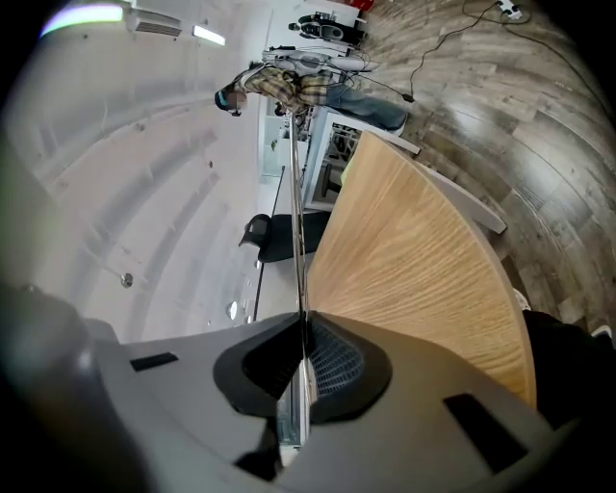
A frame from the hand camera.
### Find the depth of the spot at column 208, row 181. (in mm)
3912 mm

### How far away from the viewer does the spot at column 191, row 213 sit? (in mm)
3338 mm

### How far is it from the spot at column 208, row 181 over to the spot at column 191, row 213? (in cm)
127.4 cm

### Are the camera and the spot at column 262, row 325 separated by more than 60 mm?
Yes

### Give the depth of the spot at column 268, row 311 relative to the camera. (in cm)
73.0 cm

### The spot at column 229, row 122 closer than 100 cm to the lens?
No

